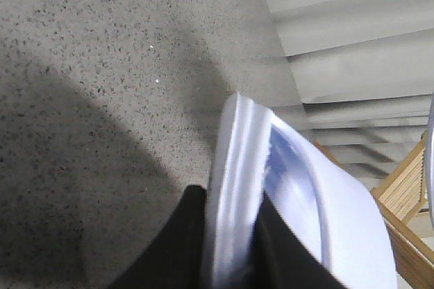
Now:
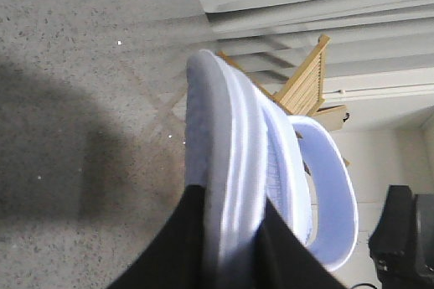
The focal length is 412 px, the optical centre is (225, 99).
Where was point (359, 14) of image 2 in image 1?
out of view
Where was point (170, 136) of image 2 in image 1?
hidden
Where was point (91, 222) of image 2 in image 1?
out of view
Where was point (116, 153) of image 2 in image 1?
hidden
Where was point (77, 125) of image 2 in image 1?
hidden
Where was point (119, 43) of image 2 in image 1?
hidden
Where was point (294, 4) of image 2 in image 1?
[395, 99]
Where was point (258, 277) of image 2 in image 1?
on the gripper
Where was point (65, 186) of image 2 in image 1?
hidden
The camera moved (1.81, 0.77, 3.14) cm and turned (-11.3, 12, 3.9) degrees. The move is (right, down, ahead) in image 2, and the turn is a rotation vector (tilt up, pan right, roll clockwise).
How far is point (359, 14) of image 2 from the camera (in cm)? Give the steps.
In image 1: out of view, so can't triangulate
Depth: about 102.2 cm
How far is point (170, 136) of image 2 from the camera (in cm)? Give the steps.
In image 1: hidden, so can't triangulate
Depth: about 56.3 cm
